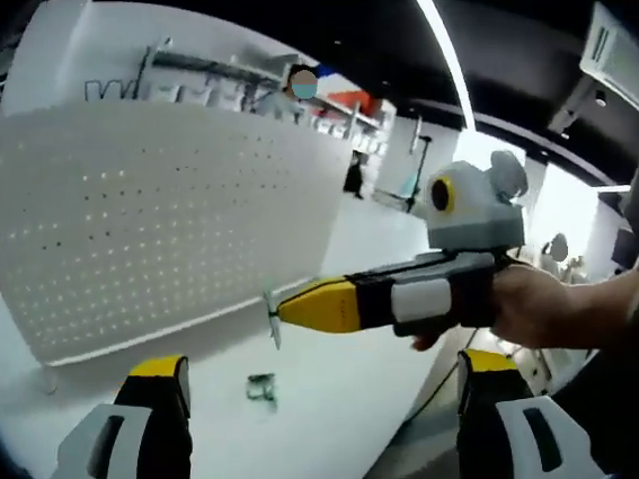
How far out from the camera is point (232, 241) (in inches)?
15.60

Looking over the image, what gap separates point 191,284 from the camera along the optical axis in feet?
1.176

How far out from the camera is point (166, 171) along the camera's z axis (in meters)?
0.259

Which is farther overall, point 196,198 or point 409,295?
point 196,198

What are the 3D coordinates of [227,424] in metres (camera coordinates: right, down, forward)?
(-0.126, 0.249, 0.235)

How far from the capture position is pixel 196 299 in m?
0.379

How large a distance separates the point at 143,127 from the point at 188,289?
26.6 cm

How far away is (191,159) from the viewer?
28.0 cm

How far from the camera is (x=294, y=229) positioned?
51.1 cm

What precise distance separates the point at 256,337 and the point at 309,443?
220mm

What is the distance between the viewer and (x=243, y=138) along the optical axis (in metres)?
0.328

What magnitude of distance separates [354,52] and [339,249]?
325.9 cm

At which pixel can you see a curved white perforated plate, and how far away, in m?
[148,223], 0.266 m

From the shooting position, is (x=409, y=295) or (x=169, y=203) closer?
(x=409, y=295)

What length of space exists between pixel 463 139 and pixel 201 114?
18.593 feet

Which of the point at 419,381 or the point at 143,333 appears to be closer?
the point at 143,333

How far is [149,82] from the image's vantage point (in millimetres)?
1235

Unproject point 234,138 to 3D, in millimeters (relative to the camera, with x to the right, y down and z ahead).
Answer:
(-125, -151, 317)
